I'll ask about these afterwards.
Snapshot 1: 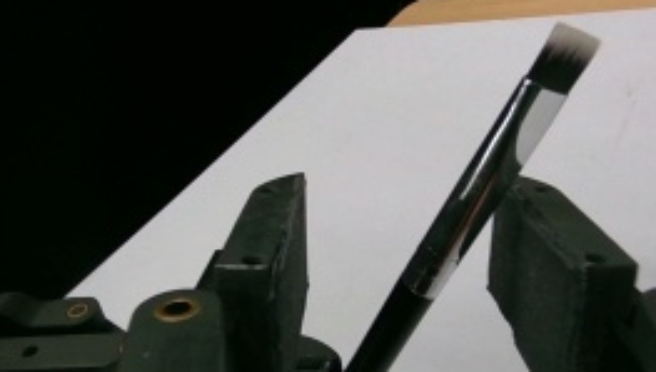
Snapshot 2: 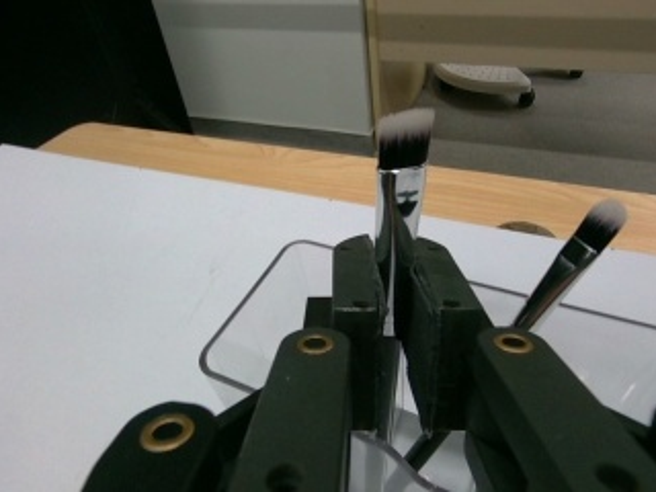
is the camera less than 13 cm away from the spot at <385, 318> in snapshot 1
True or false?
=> true
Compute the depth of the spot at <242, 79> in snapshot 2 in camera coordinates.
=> 155.0 cm.
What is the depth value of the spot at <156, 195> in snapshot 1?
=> About 113.0 cm.
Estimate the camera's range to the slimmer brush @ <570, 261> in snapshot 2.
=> Estimated at 12.0 cm.
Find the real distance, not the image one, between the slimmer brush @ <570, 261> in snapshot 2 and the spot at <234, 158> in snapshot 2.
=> roughly 38.9 cm
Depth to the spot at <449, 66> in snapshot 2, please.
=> Close to 175.0 cm.
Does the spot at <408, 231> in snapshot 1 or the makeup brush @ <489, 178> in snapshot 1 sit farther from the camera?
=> The spot at <408, 231> in snapshot 1, I'd say.
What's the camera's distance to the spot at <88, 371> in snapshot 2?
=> It's 26.3 cm away.
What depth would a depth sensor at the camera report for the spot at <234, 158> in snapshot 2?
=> 46.1 cm.
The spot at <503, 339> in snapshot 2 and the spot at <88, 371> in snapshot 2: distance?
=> Just about 26.1 cm.
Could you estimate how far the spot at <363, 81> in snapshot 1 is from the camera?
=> Looks like 53.0 cm.
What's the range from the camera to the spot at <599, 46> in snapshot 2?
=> About 109.3 cm from the camera.
